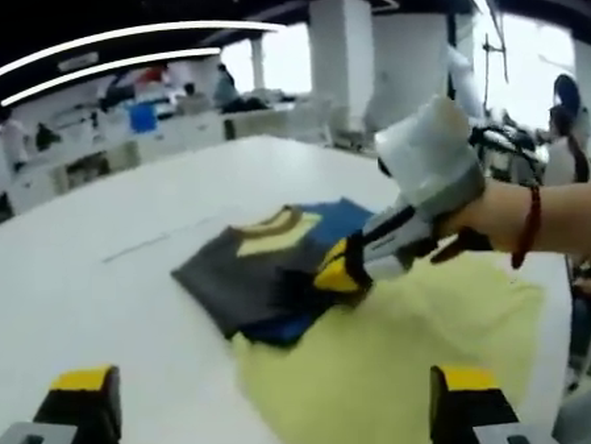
The range from the camera to the spot at x=49, y=289 is 29.8 cm.
Between the spot at x=283, y=13 and the spot at x=134, y=266, the lens is nearest to the spot at x=134, y=266.
The real-world distance between the spot at x=228, y=98 and the spot at x=242, y=215 is approximately 457.1 cm.
Out of the spot at x=242, y=215 and the spot at x=381, y=422, the one further from the camera is the spot at x=242, y=215.
The estimated depth of the spot at x=265, y=395 from the camera is 19.0 cm.
The estimated depth of the spot at x=228, y=98 from the camera is 439.8 cm.
Straight-line distance, the spot at x=134, y=266 to the spot at x=381, y=422: 36.4 cm.
